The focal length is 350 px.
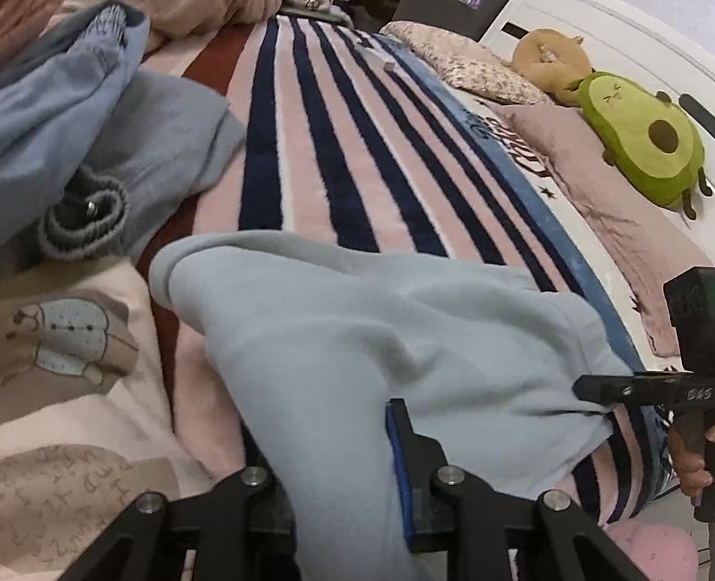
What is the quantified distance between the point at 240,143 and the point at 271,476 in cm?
31.5

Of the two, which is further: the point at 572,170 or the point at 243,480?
the point at 572,170

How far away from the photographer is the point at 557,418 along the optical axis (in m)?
0.184

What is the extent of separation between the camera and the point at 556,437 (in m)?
0.176

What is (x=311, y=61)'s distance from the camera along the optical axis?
581mm

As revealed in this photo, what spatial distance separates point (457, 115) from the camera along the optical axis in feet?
2.009

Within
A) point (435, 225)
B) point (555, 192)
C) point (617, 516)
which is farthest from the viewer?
point (555, 192)

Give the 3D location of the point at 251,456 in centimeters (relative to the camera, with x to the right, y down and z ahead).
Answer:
(-4.9, 7.6, 14.4)

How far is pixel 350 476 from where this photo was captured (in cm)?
7.2

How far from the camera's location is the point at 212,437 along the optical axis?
0.470 feet

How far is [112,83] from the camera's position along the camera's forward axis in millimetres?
155

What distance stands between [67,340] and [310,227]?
0.186m

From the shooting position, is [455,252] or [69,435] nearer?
[69,435]

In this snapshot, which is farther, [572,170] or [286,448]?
[572,170]

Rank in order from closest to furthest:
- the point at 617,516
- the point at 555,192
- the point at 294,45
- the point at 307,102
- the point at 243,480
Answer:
the point at 243,480 < the point at 617,516 < the point at 307,102 < the point at 555,192 < the point at 294,45

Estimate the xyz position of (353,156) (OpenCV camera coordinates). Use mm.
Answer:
(-4, -144, 360)

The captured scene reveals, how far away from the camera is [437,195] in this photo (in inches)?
14.39

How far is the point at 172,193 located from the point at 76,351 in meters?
0.135

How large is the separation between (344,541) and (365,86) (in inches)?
25.52

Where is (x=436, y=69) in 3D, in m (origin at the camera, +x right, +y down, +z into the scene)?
(0.221, -0.625, 0.829)

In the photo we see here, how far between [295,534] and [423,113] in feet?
2.042

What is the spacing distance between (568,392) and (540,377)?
39mm

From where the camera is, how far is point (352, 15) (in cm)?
164.8
